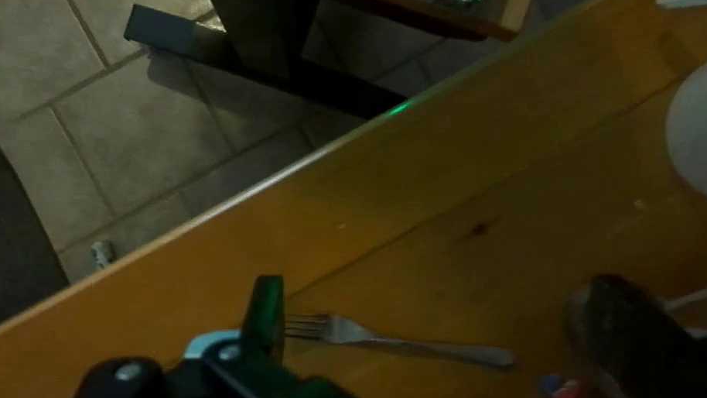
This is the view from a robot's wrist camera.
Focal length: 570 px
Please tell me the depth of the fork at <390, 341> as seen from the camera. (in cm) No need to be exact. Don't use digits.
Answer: Forty-three centimetres
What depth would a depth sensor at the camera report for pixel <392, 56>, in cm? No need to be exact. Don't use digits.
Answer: One hundred thirty-nine centimetres
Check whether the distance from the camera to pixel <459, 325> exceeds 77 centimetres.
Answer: Nope
